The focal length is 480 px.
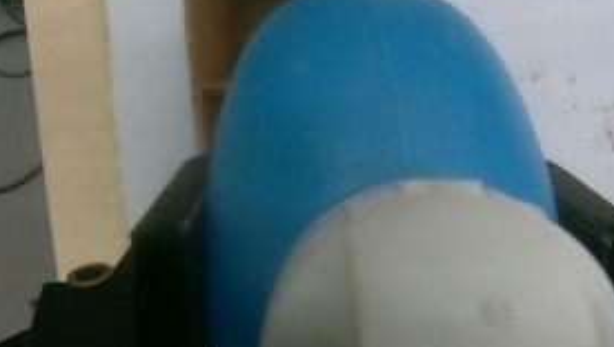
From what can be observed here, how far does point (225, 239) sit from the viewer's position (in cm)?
8.1

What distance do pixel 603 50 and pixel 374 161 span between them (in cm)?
42.2

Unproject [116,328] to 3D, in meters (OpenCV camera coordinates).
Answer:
(-0.026, 0.021, 0.066)

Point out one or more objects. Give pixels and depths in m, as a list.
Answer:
- white cap (448, 310): 0.053 m

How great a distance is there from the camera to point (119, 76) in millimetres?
445

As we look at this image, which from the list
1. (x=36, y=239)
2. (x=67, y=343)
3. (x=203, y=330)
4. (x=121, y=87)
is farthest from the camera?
(x=36, y=239)

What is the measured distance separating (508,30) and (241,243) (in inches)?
15.78

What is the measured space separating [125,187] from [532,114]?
14.51 inches

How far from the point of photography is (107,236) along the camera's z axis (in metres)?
0.458

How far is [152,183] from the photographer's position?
0.444 metres

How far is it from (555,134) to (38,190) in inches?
44.93

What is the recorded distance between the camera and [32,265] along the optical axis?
1172 mm

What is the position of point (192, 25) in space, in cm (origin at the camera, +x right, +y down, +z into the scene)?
(-6.4, -8.2, 26.9)

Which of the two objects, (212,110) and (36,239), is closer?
(212,110)

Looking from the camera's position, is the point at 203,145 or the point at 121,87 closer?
the point at 203,145

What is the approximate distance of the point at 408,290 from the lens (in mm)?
55

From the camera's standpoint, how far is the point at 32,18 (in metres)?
0.461

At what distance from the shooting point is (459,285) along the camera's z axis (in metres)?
0.055
